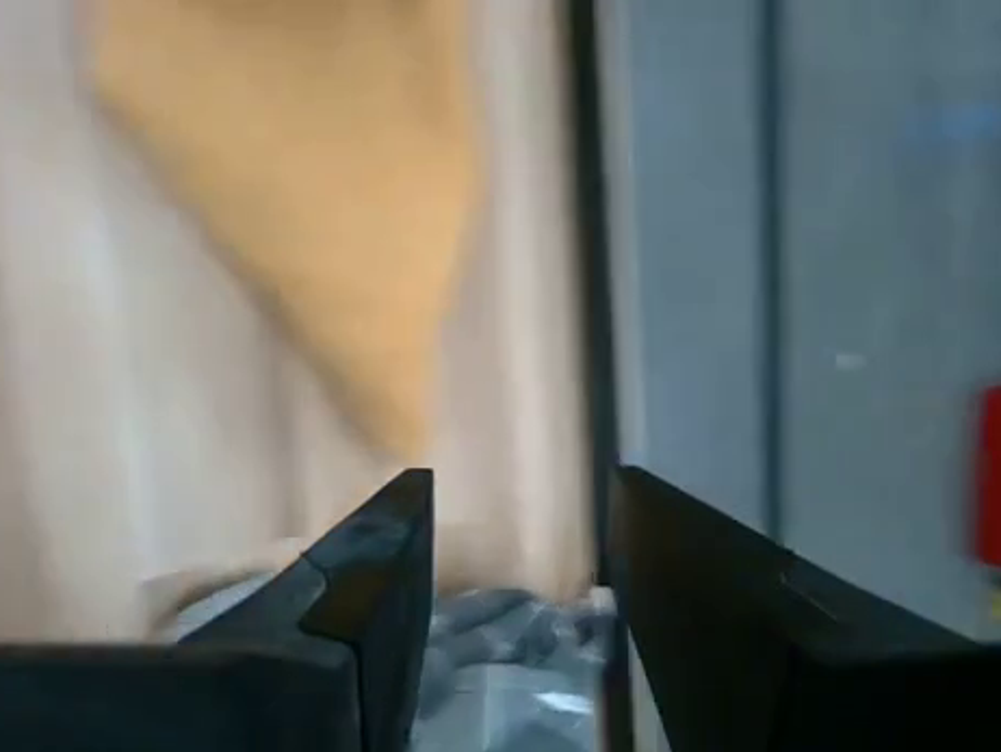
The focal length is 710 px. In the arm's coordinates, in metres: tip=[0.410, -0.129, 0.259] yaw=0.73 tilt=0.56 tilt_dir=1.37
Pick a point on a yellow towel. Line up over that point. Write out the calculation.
Yellow towel: at (289, 100)
Spot straight below the gripper: (234, 410)
Gap right in the image ≈ 0.026 m
Gap up in the image ≈ 0.153 m
Image right, in the arm's axes = (cos(yaw), sin(yaw)) = (cos(0.73), sin(0.73)) = (0.745, 0.667)
Image up, in the arm's axes = (-sin(yaw), cos(yaw)) = (-0.667, 0.745)
Move = gap right · image right + gap up · image up = 0.026 · (0.745, 0.667) + 0.153 · (-0.667, 0.745) = (-0.083, 0.131) m
Target = tip + move = (0.410, -0.129) + (-0.083, 0.131) = (0.327, 0.002) m
Length of the move = √((-0.083)² + 0.131²) = 0.155 m
Lined up before moving (within 0.02 m)? 0.155 ≥ 0.02, so no
